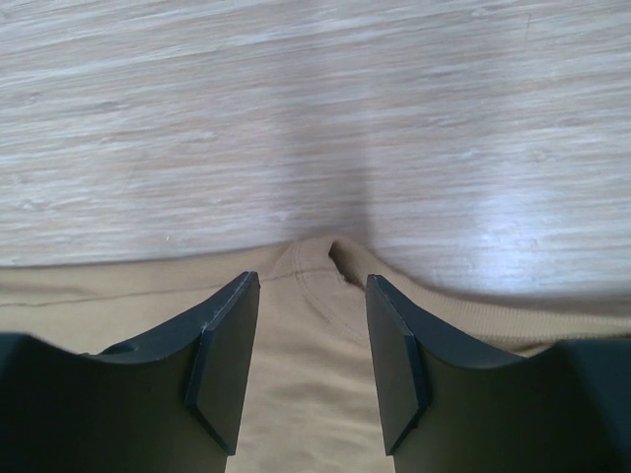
In this photo, of the spot at 496,117 and the spot at 166,190, the one closer to the camera is the spot at 496,117.
The camera depth at the spot at 75,188 is 0.225 meters.
The Euclidean distance from the spot at 489,288 to the spot at 285,245 measures 0.107 meters.
By my estimate, the spot at 285,245 is 0.208 meters from the camera.
